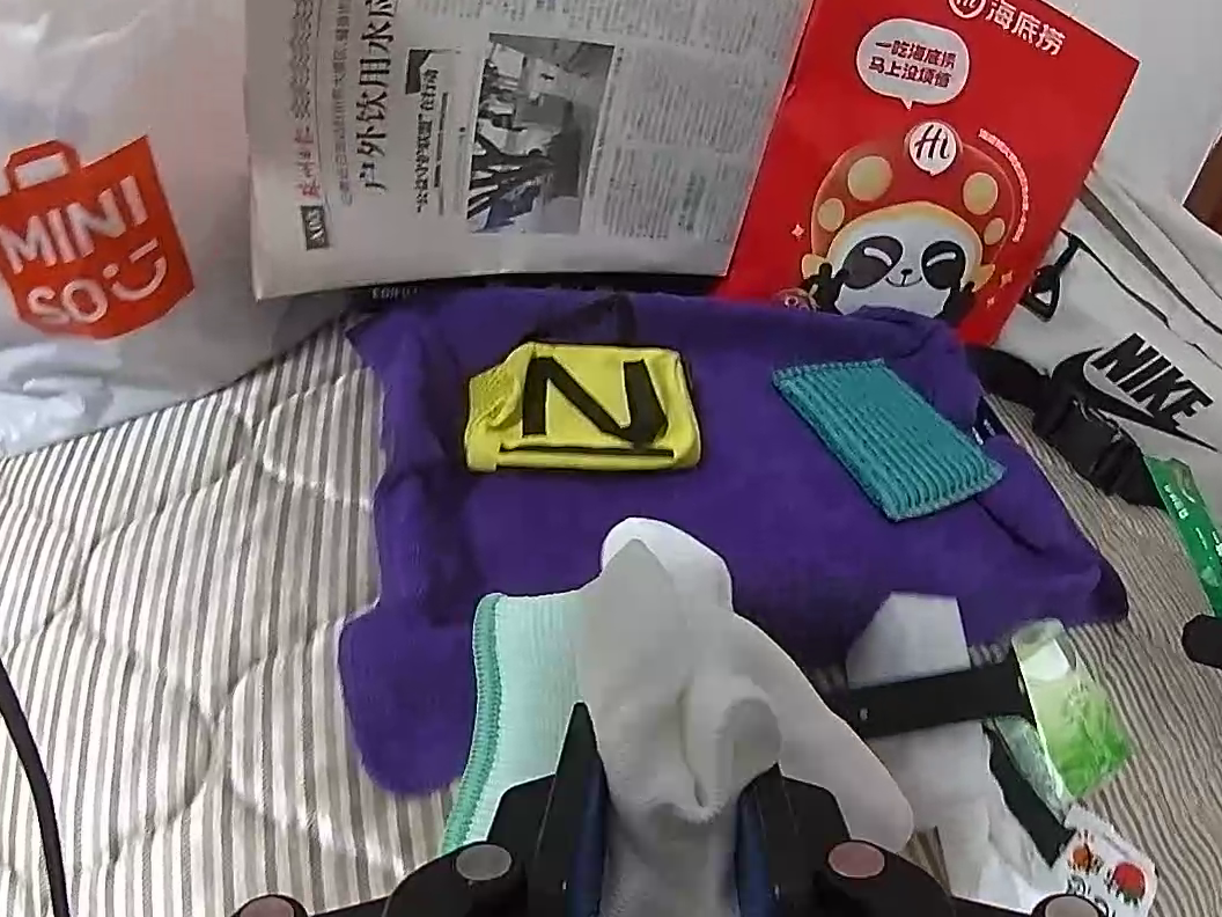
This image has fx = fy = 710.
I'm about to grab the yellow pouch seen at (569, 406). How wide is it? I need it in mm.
100 mm
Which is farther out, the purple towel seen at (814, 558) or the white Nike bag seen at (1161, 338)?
The white Nike bag
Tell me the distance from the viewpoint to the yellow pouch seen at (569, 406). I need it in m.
0.322 m
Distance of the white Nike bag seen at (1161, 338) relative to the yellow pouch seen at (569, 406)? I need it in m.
0.418 m
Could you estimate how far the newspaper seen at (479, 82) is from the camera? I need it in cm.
27.1 cm
